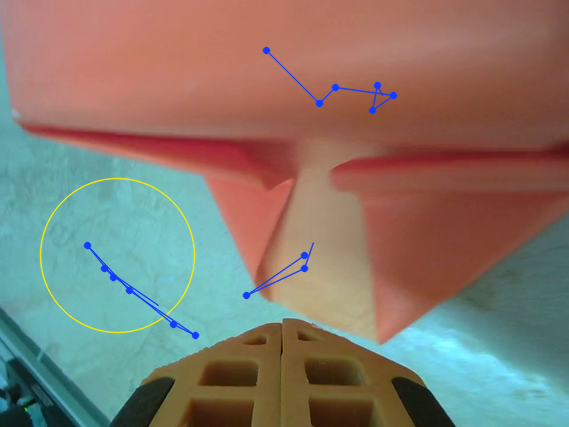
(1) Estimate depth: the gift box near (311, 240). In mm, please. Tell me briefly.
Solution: Roughly 131 mm.
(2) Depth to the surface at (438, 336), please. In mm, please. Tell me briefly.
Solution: Roughly 108 mm from the viewpoint.
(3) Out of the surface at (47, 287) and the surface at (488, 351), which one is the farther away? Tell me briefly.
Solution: The more distant is the surface at (47, 287).
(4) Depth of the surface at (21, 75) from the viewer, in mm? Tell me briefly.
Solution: Somewhere near 95 mm.
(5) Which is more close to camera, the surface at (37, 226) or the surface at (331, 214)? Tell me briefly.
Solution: The surface at (331, 214) is nearer.
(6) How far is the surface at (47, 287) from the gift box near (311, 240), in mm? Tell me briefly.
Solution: I'd say 301 mm.
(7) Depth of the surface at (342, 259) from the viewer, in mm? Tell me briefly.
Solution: Maybe 124 mm.
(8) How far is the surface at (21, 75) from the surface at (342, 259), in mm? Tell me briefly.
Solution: About 111 mm.
